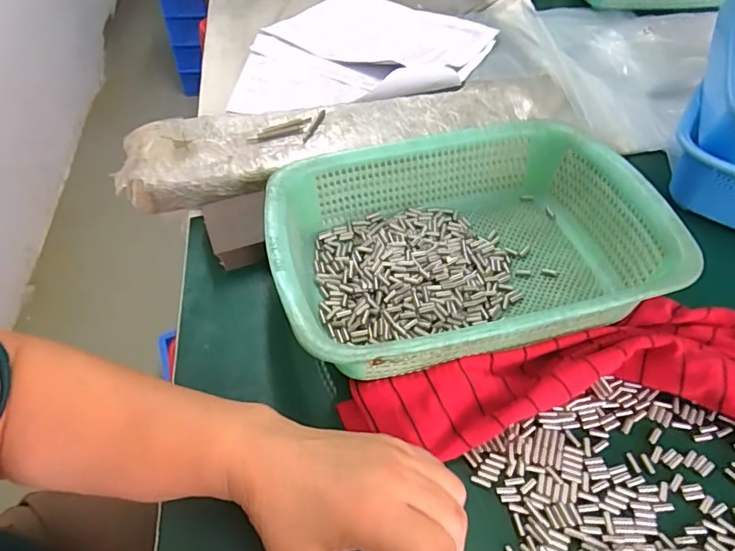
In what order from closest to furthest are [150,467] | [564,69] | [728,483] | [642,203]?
[150,467] < [728,483] < [642,203] < [564,69]

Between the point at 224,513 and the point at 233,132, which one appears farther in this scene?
the point at 233,132

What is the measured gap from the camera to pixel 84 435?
30.5cm

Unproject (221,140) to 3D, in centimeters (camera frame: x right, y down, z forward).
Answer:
(-15.0, -13.9, 52.2)

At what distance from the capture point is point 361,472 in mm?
265

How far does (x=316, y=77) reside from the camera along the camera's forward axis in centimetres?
69.6

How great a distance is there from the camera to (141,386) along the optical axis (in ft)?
1.074

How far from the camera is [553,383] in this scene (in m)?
0.349

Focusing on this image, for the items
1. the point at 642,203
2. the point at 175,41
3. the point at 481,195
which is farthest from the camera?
the point at 175,41

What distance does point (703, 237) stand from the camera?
0.523 meters

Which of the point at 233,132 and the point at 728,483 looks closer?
the point at 728,483

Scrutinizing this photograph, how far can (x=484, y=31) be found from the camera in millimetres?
760

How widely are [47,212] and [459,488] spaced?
1608 millimetres

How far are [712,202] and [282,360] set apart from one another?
16.54 inches

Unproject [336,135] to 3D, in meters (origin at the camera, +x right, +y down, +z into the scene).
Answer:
(-0.033, -0.150, 0.542)

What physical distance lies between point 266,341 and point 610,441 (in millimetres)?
264

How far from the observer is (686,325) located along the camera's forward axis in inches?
15.73

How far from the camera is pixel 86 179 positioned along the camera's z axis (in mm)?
1817

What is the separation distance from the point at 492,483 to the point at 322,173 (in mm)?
285

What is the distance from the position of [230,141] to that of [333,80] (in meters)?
0.233

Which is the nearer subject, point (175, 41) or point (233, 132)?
point (233, 132)

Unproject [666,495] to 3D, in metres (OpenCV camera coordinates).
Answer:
(0.194, 0.143, 0.329)

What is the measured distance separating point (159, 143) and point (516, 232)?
0.365 m
